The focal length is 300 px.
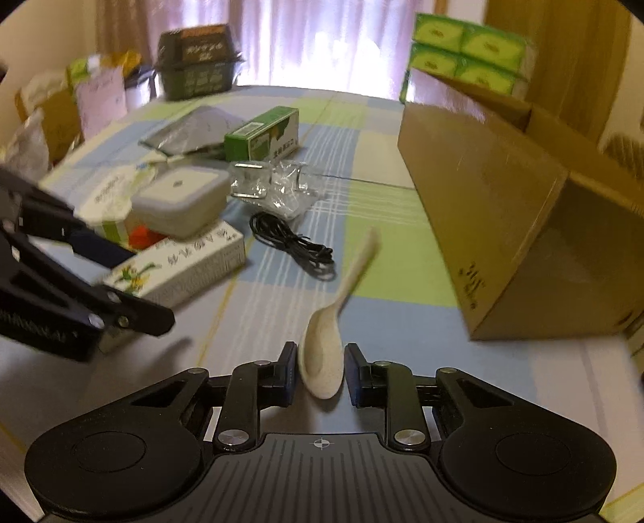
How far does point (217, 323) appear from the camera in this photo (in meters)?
0.180

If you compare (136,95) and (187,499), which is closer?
(187,499)

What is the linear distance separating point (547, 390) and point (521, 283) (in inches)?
3.74

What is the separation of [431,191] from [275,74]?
4.621ft

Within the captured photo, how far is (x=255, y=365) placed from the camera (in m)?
0.098

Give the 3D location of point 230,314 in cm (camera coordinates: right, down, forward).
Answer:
(-5.8, 2.3, 18.6)

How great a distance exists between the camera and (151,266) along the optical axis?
17.2 centimetres

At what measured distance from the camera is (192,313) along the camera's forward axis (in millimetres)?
183

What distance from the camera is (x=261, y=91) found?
58.2 cm

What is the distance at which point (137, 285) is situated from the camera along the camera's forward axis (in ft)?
0.527

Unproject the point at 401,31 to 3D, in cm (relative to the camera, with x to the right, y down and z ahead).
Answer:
(38.1, -116.4, 102.6)

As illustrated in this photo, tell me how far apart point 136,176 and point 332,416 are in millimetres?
290

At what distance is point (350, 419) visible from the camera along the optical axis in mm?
145

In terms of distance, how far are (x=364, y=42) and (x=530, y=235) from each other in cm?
148.3

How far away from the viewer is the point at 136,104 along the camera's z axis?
109.6 cm

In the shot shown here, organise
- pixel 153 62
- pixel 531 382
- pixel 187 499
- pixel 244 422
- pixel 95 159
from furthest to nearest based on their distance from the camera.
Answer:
pixel 153 62 > pixel 95 159 > pixel 531 382 > pixel 244 422 > pixel 187 499

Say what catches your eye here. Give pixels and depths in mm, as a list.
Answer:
- cardboard box (503,209): 146 mm
- checked tablecloth (386,249): 243 mm
- cream plastic spoon (324,364): 153 mm
